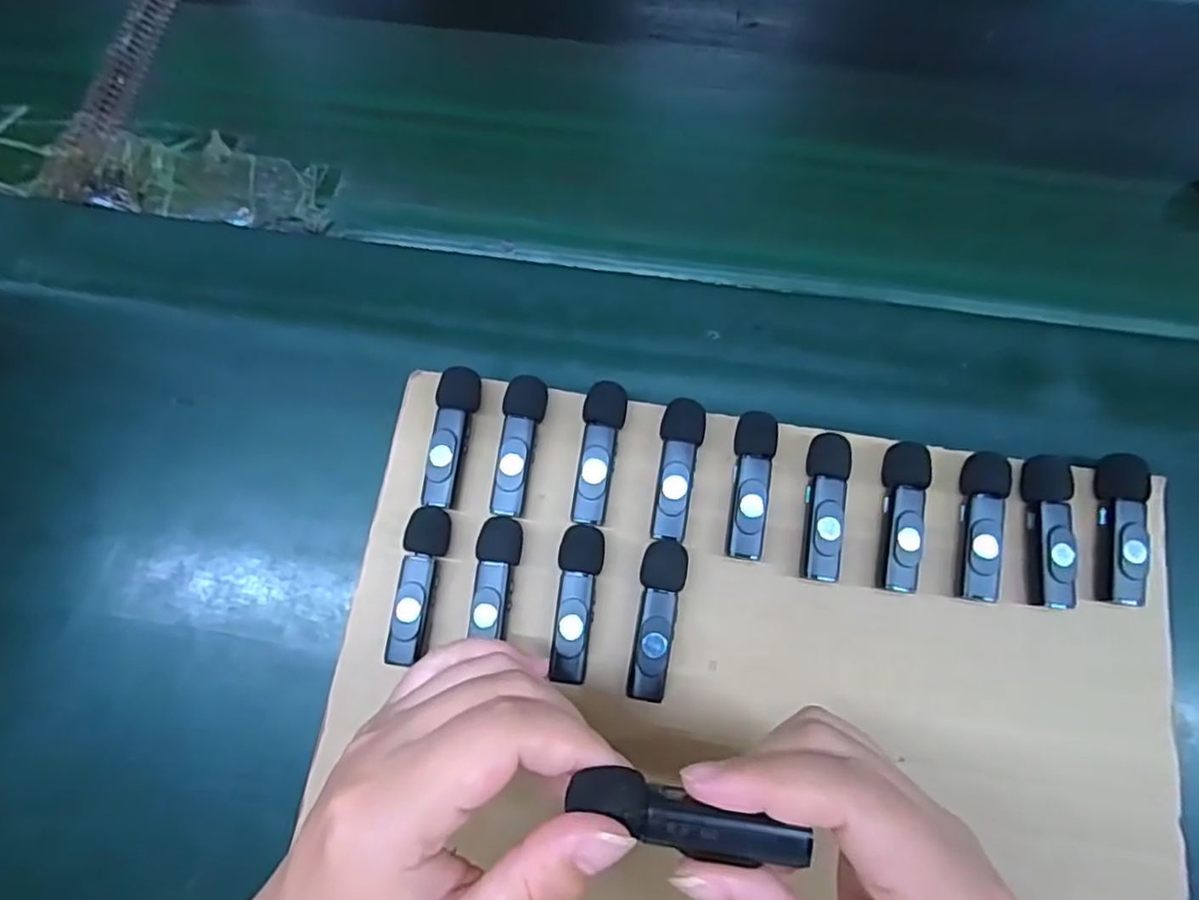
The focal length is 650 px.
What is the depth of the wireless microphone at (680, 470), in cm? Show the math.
Edge pixels: (687, 398), (666, 539)
Physical size across the line of sight ≈ 6.4 cm
Apparent size = √((687 − 666)² + (539 − 398)²) = 143 px
Depth = focal length × physical size / apparent size = 650 × 6.4 / 143 = 29.1 cm
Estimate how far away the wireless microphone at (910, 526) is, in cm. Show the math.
Edge pixels: (907, 441), (907, 592)
Physical size across the line of sight ≈ 6.7 cm
Apparent size = 592 − 441 = 151 px
Depth = focal length × physical size / apparent size = 650 × 6.7 / 151 = 28.8 cm
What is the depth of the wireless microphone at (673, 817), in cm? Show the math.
Edge pixels: (568, 781), (810, 864)
Physical size across the line of sight ≈ 6.8 cm
Apparent size = √((810 − 568)² + (864 − 781)²) = 256 px
Depth = focal length × physical size / apparent size = 650 × 6.8 / 256 = 17.3 cm
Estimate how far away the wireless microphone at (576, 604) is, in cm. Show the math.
Edge pixels: (584, 524), (569, 684)
Physical size across the line of sight ≈ 6.9 cm
Apparent size = √((584 − 569)² + (684 − 524)²) = 161 px
Depth = focal length × physical size / apparent size = 650 × 6.9 / 161 = 27.9 cm
